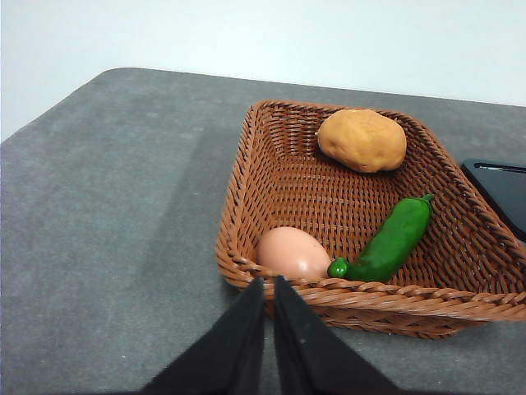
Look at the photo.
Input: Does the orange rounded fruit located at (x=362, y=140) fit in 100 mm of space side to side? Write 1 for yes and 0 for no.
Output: 1
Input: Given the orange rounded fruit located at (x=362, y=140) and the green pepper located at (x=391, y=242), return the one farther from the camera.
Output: The more distant is the orange rounded fruit.
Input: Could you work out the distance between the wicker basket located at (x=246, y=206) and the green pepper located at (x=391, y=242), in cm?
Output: About 10.9 cm.
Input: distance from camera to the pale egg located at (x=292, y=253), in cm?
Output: I'd say 24.9 cm.
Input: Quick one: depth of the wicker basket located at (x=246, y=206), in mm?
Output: Approximately 271 mm.
